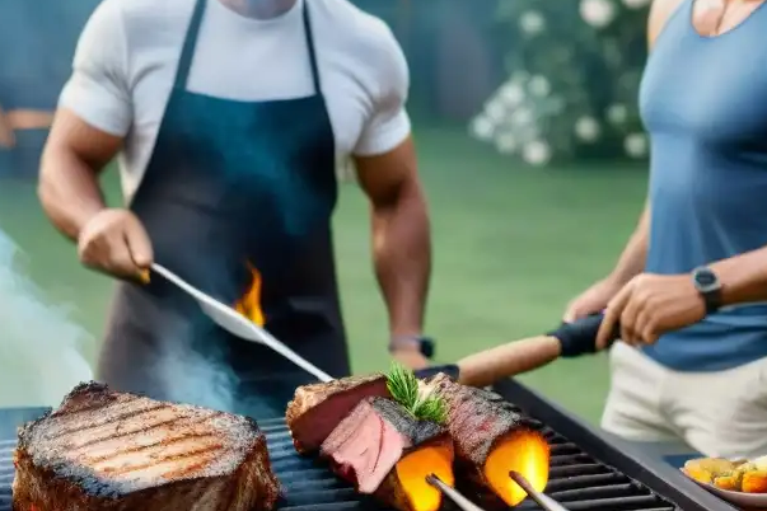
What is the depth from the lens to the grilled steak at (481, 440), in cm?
275.4
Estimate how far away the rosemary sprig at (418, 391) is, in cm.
293.4
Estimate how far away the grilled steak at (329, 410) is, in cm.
298.2
